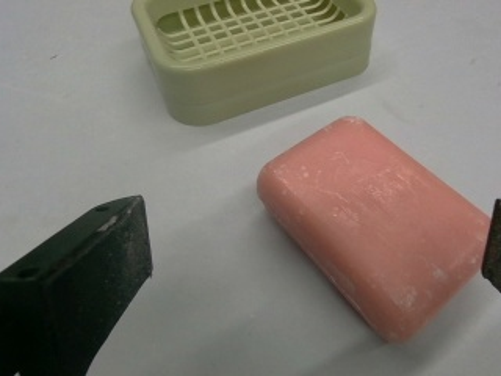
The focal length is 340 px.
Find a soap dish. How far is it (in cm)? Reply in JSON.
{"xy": [241, 54], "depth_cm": 15.8}
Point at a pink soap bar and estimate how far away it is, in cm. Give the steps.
Position in the image: (389, 231)
Edge pixels: (308, 138), (451, 295)
Apparent size = sqrt((451 - 308)^2 + (295 - 138)^2) = 212 px
Actual size: about 7.4 cm
Depth = focal length * actual size / apparent size = 340 * 7.4 / 212 = 11.9 cm
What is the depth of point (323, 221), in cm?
11.6
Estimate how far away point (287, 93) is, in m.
0.184
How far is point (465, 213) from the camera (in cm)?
11.8
